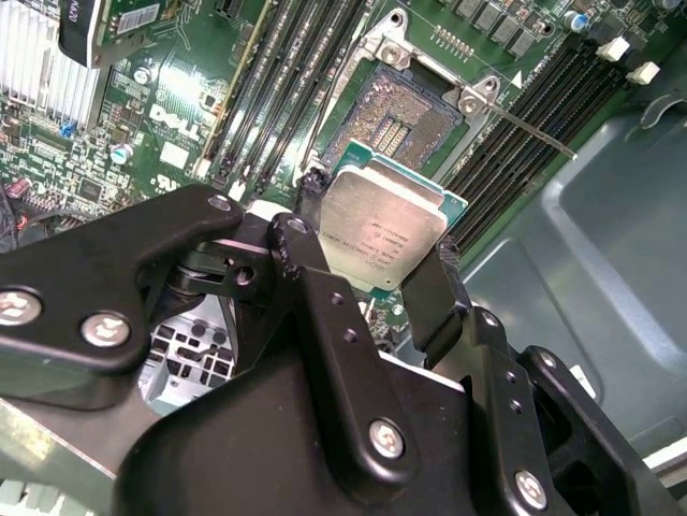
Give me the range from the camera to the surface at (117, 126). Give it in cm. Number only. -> 21.7
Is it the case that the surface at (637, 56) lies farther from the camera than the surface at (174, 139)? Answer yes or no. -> no
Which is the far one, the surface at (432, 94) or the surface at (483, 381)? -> surface at (432, 94)
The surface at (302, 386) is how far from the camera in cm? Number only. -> 7.2
